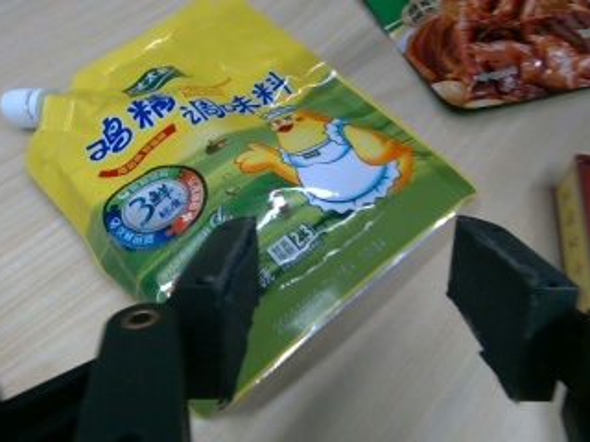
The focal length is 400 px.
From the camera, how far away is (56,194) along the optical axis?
0.608 feet

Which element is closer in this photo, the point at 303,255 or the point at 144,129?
the point at 303,255

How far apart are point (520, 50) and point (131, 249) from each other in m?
0.223

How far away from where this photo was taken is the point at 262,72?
0.215 m

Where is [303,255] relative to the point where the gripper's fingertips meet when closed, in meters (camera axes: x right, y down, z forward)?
(-0.014, 0.005, 0.031)

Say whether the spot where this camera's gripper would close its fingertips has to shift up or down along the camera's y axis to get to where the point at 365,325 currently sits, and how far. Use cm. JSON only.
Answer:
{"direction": "down", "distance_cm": 3.2}

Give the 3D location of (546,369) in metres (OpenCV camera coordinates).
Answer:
(0.046, 0.027, 0.070)

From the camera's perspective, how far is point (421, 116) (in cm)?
20.7

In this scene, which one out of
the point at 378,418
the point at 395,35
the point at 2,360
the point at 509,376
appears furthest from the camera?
the point at 395,35

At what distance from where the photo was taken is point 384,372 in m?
0.140

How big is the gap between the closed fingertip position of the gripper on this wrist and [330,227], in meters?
0.036

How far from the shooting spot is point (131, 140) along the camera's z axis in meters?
0.190

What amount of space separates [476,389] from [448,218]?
65 millimetres

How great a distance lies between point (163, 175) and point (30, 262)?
0.069 metres

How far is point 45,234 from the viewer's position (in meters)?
0.186

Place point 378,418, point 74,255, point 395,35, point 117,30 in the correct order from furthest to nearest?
point 117,30, point 395,35, point 74,255, point 378,418

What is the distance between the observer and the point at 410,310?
0.498ft

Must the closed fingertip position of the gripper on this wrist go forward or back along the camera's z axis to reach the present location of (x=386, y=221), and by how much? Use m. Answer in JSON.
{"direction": "forward", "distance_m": 0.039}

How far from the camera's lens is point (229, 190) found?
0.519ft

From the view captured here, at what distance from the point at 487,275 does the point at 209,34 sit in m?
0.214

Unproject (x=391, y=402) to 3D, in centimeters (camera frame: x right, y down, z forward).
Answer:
(3.3, 6.2, 13.5)

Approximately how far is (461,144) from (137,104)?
16.0 centimetres

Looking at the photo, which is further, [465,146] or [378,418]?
[465,146]

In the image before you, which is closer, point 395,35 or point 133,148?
point 133,148

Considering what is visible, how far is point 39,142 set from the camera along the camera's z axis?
7.87 inches

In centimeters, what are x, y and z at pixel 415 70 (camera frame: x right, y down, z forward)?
(7.0, -8.7, 22.8)

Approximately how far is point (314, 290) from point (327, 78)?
4.80 inches
